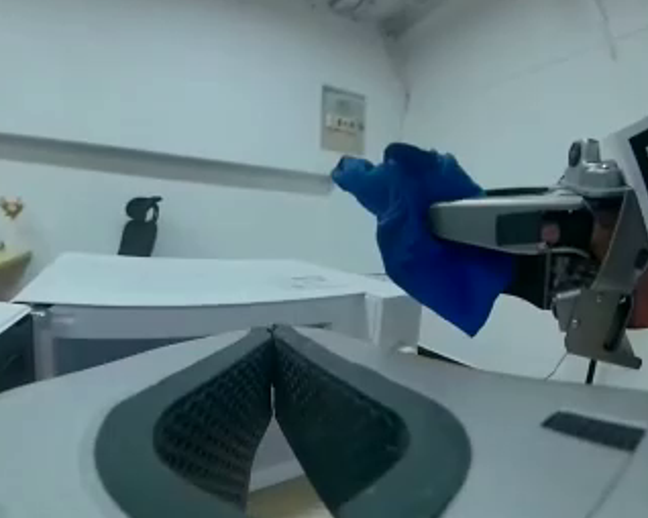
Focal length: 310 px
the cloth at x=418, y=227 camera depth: 21 cm
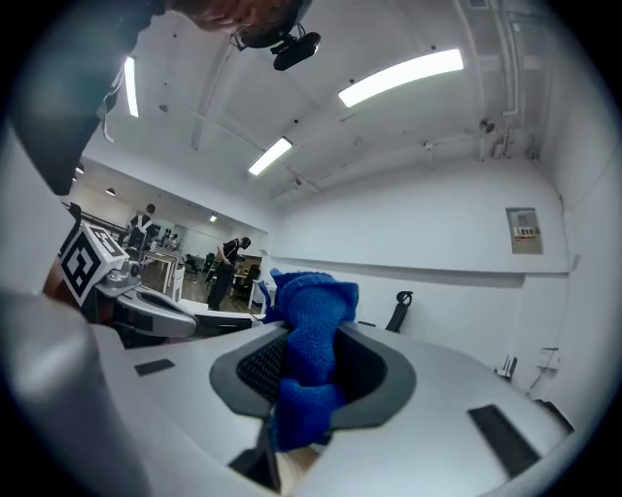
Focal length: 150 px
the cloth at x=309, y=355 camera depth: 8 cm
